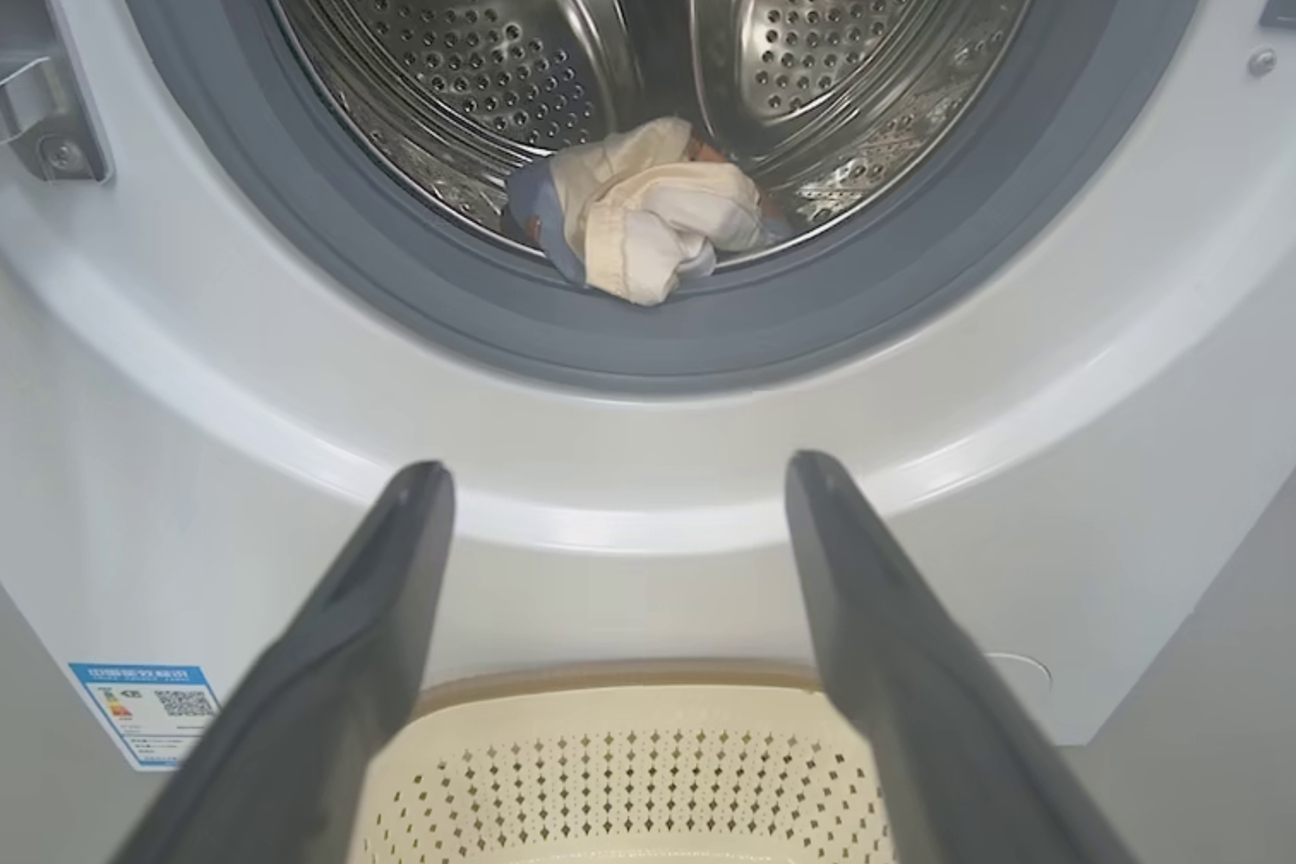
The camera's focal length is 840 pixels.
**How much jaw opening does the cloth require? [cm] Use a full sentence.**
Measured across, the cloth comes to 9.1 centimetres.

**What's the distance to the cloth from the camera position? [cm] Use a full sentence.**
The estimated depth of the cloth from the camera is 37.6 centimetres.

